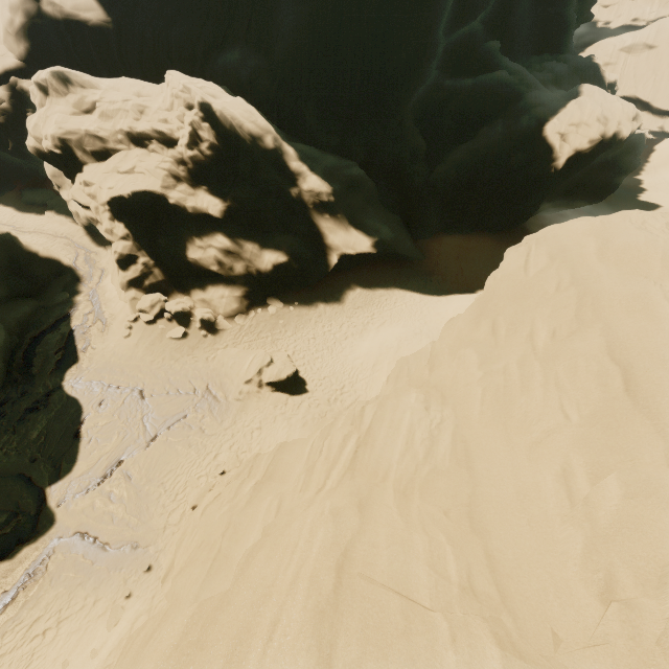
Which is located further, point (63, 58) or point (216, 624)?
point (63, 58)

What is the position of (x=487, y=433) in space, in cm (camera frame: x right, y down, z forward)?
(427, 276, 934)

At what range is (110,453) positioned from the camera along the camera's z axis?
14789mm

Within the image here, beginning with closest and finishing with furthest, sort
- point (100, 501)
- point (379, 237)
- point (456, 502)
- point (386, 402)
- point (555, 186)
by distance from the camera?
1. point (456, 502)
2. point (386, 402)
3. point (100, 501)
4. point (379, 237)
5. point (555, 186)

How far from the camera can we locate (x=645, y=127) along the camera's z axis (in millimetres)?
51375

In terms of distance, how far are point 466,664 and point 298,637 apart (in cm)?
188

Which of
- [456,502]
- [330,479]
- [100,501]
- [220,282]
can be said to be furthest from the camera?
[220,282]

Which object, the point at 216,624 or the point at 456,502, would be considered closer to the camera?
the point at 216,624

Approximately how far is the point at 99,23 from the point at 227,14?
9.73m

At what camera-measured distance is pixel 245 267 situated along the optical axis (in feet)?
72.5

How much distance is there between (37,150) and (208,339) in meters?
15.6

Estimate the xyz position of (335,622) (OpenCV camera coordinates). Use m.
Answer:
(0.01, 3.46, 4.02)

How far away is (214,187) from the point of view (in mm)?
21547

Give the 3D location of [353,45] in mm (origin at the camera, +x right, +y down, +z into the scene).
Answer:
(1498, -22385, 25906)

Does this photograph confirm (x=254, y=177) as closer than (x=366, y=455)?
No

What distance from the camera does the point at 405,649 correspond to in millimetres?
3732

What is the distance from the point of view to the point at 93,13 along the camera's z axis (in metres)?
24.3

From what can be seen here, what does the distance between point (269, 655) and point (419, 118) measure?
39178mm

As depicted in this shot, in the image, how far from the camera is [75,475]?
13961mm

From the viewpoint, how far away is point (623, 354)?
8.33m

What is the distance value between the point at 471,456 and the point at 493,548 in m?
2.51

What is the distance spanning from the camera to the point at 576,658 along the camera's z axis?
4559 mm

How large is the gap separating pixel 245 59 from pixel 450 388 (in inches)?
1218
